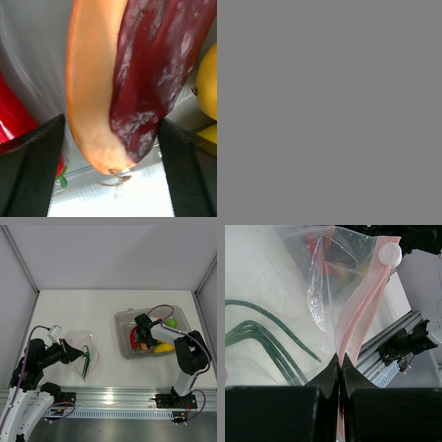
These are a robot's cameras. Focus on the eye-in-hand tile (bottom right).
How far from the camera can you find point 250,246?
0.377m

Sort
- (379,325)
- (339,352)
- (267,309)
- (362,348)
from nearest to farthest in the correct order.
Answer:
(339,352) → (267,309) → (362,348) → (379,325)

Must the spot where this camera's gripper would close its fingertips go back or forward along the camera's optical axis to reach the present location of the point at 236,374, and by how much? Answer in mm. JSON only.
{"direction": "forward", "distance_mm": 172}

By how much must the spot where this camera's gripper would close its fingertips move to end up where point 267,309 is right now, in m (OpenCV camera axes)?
(-0.144, -0.069, 0.228)

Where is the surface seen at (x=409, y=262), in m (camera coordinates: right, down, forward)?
(0.342, -0.319, 0.777)

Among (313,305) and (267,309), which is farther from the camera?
(313,305)

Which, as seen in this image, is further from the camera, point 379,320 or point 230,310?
point 379,320

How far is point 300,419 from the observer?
31mm

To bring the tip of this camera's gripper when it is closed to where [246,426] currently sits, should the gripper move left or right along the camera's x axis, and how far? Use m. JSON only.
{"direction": "left", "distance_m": 0.021}

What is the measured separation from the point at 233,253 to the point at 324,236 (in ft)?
0.700

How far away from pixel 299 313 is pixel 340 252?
17.9 centimetres

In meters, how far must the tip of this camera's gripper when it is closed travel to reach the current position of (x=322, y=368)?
0.299

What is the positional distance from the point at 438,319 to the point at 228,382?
21.24 inches

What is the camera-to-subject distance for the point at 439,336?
48.9 centimetres

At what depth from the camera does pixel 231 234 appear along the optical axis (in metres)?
0.358

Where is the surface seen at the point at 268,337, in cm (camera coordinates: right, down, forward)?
(-13.4, 0.8, 37.3)

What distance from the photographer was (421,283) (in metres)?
0.776

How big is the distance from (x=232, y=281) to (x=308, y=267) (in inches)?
7.22

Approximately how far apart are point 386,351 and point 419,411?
571mm

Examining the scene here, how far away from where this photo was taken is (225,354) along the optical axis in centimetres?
31.5

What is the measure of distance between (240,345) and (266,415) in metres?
0.345

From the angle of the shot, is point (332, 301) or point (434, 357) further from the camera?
point (434, 357)

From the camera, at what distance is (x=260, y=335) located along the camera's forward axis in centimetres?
36.3

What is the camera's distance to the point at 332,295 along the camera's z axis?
18.42 inches

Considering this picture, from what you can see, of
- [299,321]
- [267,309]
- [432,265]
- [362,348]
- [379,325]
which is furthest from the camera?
[432,265]

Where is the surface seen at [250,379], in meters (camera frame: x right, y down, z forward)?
(-0.155, 0.085, 0.334)

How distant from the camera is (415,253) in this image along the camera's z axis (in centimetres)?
74.4
